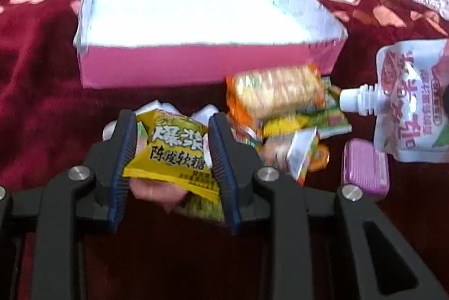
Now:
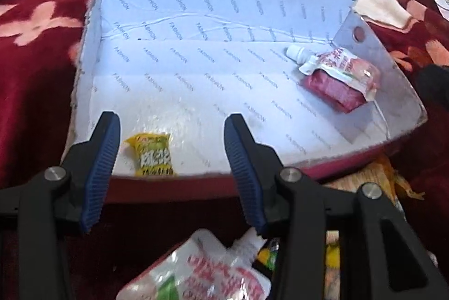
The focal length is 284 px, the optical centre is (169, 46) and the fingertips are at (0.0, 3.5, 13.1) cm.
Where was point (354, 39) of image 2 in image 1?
out of view
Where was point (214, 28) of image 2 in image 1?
out of view
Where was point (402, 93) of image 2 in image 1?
[328, 24]
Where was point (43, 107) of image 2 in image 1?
[55, 34]
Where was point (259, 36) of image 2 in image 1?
out of view
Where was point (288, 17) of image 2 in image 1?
out of view
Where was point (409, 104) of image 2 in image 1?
[335, 30]
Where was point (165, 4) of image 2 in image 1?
out of view
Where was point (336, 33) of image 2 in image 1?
out of view
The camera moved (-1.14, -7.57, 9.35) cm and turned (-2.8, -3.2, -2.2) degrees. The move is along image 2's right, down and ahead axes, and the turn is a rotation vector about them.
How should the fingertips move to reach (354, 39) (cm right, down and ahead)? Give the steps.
Same point in image 1: out of view, so can't triangulate
Depth ≈ 27.0 cm
Right of the camera ≈ 20.9 cm
Down from the camera ≈ -0.8 cm
Offset = (right, down, depth) − fingertips = (20.9, -0.8, 27.0) − (0.0, 3.5, 13.1) = (20.9, -4.3, 13.9) cm
Would the fingertips close on that exact spot? no
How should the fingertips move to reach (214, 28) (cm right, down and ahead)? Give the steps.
Same point in image 1: out of view, so can't triangulate
Depth ≈ 28.3 cm
Right of the camera = (x − centre x) × depth / focal length = (214 − 169) × 28.3 / 284 = 4.5 cm
Down from the camera = (y − centre y) × depth / focal length = (28 − 46) × 28.3 / 284 = -1.8 cm
Offset = (right, down, depth) − fingertips = (4.5, -1.8, 28.3) − (0.0, 3.5, 13.1) = (4.5, -5.3, 15.2) cm
Would the fingertips close on that exact spot? no
